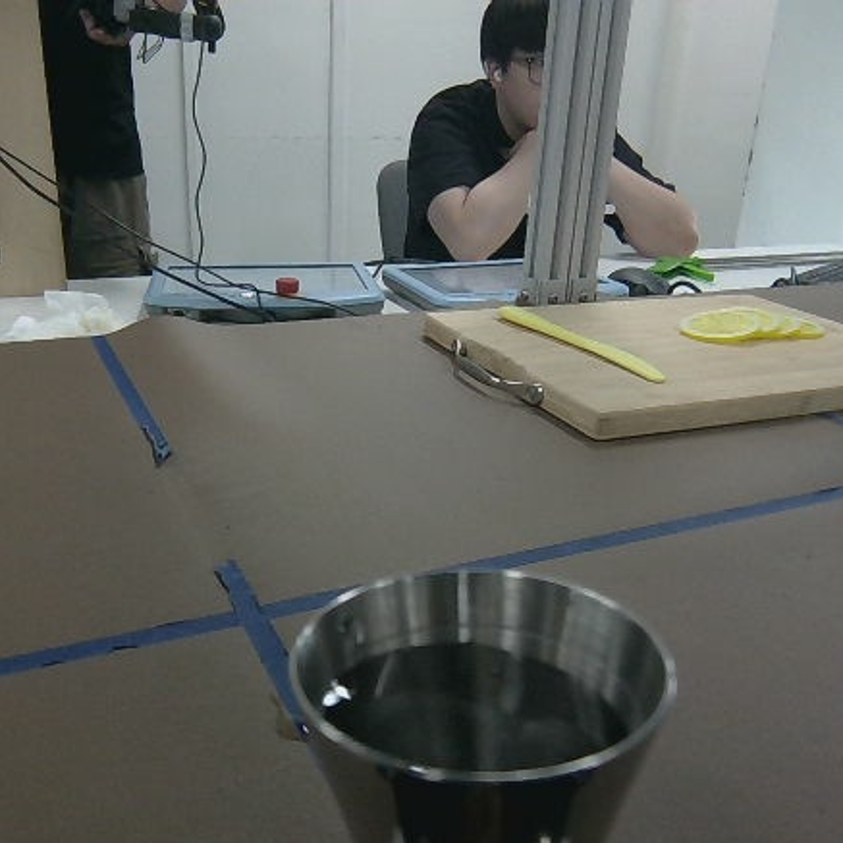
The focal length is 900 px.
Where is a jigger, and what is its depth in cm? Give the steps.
Position in the image: (490, 830)
Edges: (313, 748), (643, 748)
Span in pixels = 643 - 313 = 330 px
Real span ≈ 6.4 cm
Depth = focal length × real span / span in pixels = 900 × 6.4 / 330 = 17.5 cm
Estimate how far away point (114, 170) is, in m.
1.526
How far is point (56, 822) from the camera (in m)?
0.241
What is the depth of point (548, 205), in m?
0.753
